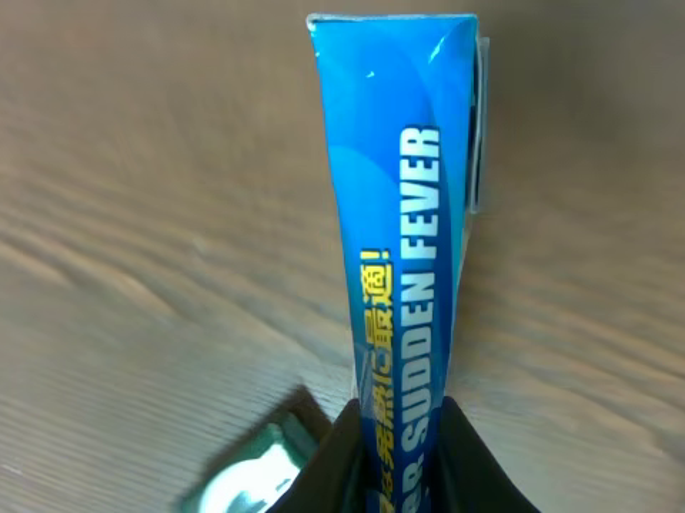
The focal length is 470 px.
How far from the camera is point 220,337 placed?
238 millimetres

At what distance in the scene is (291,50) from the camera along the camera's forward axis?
0.234m

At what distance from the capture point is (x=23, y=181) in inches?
10.23

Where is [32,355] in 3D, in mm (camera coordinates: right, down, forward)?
(-160, 52, 257)

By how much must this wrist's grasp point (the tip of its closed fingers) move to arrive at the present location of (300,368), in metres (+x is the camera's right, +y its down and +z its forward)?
(-0.029, 0.021, 0.136)

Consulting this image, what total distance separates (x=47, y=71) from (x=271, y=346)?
0.613 feet

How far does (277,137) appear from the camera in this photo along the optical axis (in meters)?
0.235

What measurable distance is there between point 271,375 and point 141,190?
0.115m

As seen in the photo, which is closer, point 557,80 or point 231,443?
point 557,80

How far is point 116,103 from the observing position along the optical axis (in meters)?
0.251

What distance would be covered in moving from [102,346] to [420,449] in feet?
0.741

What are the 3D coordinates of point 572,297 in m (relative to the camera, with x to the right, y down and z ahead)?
(0.108, 0.019, 0.207)

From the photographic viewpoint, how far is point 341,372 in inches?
8.93

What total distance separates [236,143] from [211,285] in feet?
0.238

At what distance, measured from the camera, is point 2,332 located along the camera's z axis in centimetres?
26.0

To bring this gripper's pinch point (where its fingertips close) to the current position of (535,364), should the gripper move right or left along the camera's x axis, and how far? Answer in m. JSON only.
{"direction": "right", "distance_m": 0.082}

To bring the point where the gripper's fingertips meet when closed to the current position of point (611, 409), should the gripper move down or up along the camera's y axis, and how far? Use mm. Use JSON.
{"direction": "down", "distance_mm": 38}

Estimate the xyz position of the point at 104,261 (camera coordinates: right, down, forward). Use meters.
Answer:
(-0.121, 0.003, 0.250)

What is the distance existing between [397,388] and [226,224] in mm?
190

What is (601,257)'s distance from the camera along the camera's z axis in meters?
0.205

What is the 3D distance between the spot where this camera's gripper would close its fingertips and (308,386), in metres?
0.140

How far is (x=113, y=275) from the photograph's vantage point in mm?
249

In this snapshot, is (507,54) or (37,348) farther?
(37,348)

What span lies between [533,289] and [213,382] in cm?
16.3

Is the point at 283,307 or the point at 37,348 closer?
the point at 283,307
